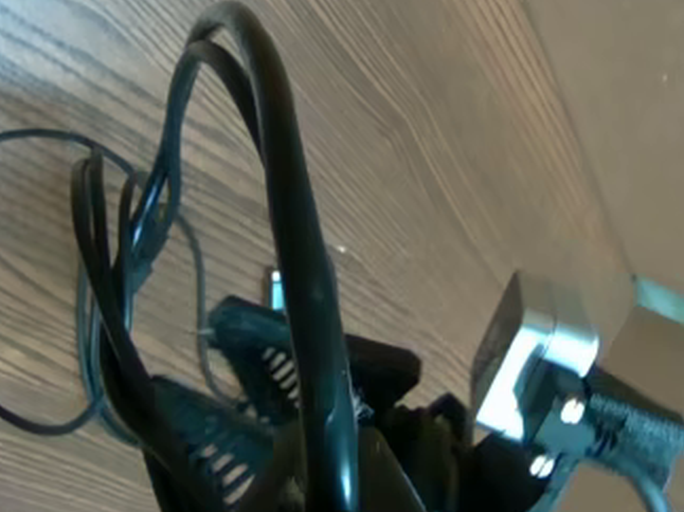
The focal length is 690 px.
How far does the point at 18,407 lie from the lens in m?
0.377

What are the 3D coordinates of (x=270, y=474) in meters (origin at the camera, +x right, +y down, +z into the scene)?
(-0.008, 0.024, 0.077)

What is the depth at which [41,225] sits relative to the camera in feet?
1.137

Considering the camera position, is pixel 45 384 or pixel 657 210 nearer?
pixel 45 384

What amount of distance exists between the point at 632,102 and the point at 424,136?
209 mm

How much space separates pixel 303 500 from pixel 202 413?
0.134 metres

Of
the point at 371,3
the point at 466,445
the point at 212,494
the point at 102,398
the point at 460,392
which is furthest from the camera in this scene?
the point at 460,392

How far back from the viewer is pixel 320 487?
7.6cm

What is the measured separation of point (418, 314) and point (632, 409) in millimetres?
433

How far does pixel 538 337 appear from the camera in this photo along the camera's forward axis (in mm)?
194

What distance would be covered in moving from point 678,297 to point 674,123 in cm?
43.9

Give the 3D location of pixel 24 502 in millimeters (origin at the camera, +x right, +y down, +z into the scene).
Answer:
(-184, 142, 405)

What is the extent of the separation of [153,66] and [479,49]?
28.6cm

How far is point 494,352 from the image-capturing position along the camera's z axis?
21.2 centimetres

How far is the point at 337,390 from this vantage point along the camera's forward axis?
8.2 cm

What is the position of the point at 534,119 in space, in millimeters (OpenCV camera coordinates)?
(180, -128, 635)

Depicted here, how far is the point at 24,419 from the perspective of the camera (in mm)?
383

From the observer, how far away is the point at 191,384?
462 millimetres

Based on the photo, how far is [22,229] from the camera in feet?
1.116

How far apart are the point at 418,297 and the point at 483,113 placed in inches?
6.65

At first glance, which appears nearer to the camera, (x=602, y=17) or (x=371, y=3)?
(x=371, y=3)

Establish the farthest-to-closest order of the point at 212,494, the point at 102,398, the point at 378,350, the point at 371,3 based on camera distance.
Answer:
1. the point at 371,3
2. the point at 102,398
3. the point at 378,350
4. the point at 212,494

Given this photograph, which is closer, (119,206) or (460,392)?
(119,206)
